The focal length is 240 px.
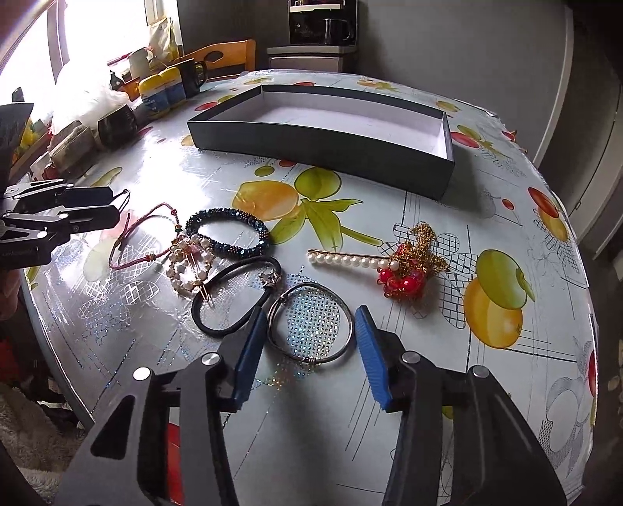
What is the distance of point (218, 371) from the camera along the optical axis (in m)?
0.07

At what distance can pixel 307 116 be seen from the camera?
0.987 feet

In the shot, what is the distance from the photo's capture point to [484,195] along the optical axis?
194mm

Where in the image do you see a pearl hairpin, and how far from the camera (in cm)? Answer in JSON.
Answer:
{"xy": [347, 258], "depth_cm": 14.0}

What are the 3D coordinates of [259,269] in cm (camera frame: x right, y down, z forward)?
(-3.1, 0.9, 14.9)

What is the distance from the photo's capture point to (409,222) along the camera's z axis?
0.17 meters

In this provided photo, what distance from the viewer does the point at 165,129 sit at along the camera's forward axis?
343mm

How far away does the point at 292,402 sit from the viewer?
100 mm

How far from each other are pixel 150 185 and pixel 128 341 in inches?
7.22

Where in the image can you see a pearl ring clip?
[190, 264]

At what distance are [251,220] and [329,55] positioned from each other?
113.8 cm

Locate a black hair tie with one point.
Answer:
(233, 299)

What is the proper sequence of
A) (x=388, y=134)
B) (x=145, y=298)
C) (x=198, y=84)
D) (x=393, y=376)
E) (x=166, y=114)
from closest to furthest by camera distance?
(x=393, y=376) < (x=145, y=298) < (x=388, y=134) < (x=166, y=114) < (x=198, y=84)

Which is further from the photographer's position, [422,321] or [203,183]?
[203,183]

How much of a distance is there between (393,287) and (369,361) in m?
0.05

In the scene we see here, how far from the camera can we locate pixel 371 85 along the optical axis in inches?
18.19

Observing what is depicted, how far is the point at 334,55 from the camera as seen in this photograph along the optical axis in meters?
0.83

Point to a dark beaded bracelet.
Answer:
[228, 233]

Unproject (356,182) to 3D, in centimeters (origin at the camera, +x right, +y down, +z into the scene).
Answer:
(4.2, -6.4, 20.2)

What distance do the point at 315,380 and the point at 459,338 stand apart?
0.09m

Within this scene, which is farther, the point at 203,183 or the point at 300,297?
the point at 203,183
